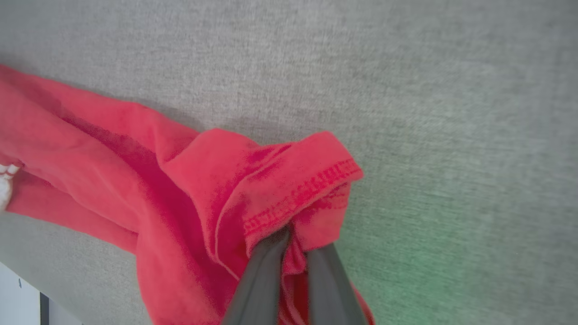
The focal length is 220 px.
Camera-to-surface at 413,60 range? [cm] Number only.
9.4
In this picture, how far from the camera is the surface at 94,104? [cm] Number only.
13.7
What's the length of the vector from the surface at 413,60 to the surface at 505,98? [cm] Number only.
3.8
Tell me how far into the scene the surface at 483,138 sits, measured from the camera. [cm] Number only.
8.7
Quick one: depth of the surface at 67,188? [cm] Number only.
13.3
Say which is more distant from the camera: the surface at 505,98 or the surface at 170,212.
surface at 170,212
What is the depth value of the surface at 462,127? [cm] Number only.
8.9
